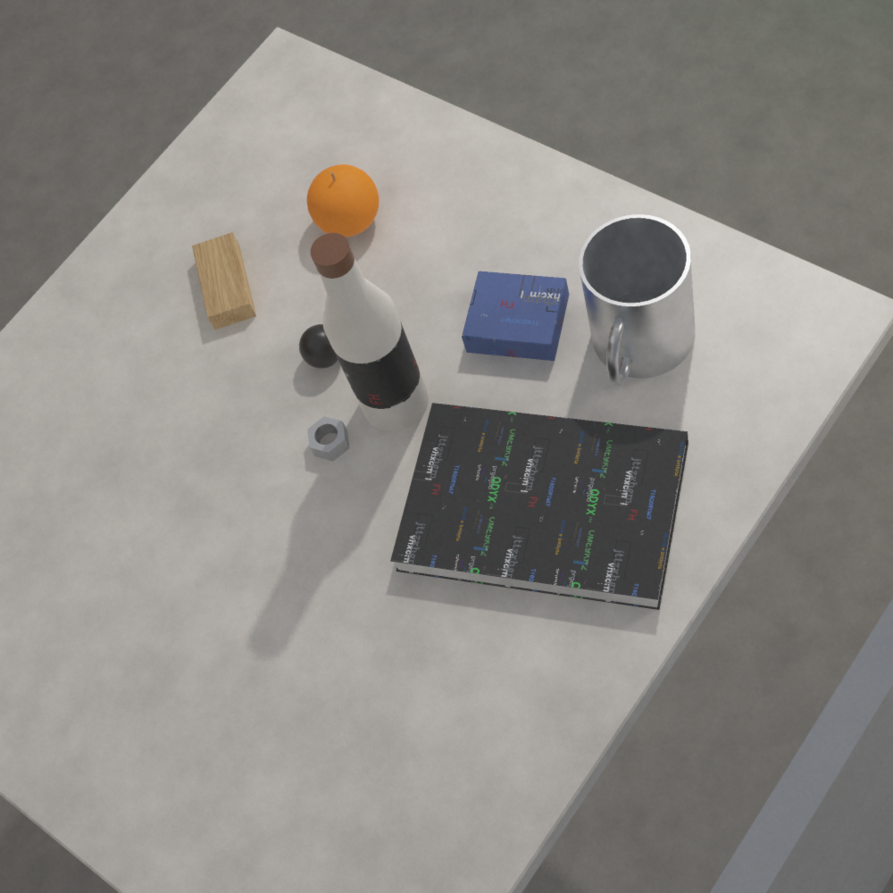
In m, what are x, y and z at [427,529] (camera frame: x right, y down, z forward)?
(-0.016, 0.068, 1.192)

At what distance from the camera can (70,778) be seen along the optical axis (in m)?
1.170

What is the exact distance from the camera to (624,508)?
1168mm

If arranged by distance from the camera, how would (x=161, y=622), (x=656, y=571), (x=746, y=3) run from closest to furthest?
(x=656, y=571) → (x=161, y=622) → (x=746, y=3)

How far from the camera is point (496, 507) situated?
3.903 ft

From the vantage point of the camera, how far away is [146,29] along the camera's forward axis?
2.780 m

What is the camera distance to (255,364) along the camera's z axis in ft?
4.361

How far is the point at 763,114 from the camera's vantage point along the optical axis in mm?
2411

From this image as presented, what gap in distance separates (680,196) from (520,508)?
1.306 m

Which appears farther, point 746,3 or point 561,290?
point 746,3

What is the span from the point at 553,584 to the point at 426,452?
166mm

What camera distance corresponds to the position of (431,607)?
3.879 ft

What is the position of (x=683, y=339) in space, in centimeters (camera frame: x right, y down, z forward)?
(20.1, -9.0, 122.2)

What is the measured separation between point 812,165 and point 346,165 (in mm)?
1225

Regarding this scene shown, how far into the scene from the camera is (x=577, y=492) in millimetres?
1182

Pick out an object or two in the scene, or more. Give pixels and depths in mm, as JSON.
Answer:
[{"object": "block", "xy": [223, 281], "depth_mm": 1354}, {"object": "book", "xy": [543, 504], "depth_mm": 1183}]

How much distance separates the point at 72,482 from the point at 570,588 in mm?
469

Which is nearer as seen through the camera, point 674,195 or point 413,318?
point 413,318
